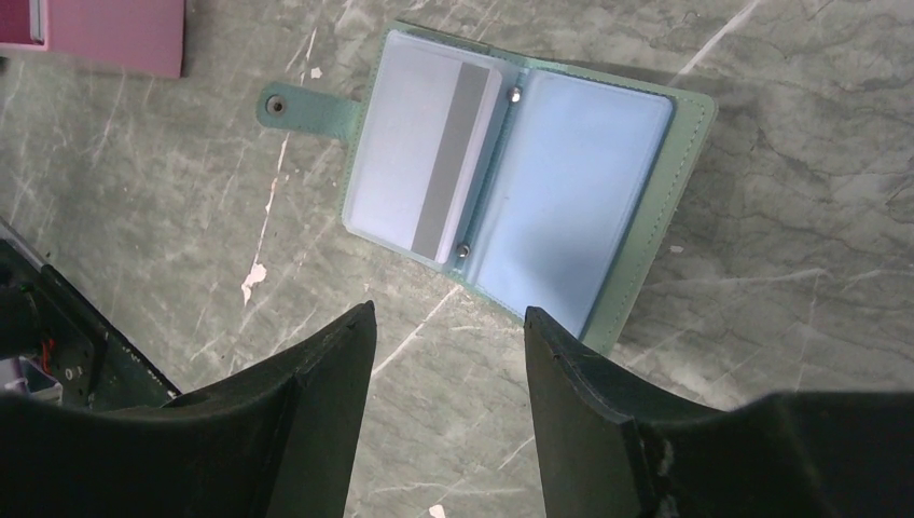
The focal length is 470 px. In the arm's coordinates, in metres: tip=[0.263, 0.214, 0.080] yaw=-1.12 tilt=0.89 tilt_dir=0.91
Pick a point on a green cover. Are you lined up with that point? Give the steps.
Green cover: at (334, 121)
Spot straight below the gripper: (513, 291)
Offset right in the picture ≈ -0.102 m
Offset up in the picture ≈ 0.079 m
Picture right, in the arm's axes = (cos(yaw), sin(yaw)) = (cos(-1.12), sin(-1.12)) = (0.436, -0.900)
Picture up, in the arm's axes = (-sin(yaw), cos(yaw)) = (0.900, 0.436)
Move = offset right · picture right + offset up · picture up = -0.102 · (0.436, -0.900) + 0.079 · (0.900, 0.436) = (0.027, 0.126) m
Goal = tip + move = (0.263, 0.214) + (0.027, 0.126) = (0.290, 0.340) m
Distance to move = √(0.027² + 0.126²) = 0.129 m
Lined up (within 0.02 m)? 0.129 ≥ 0.02, so no
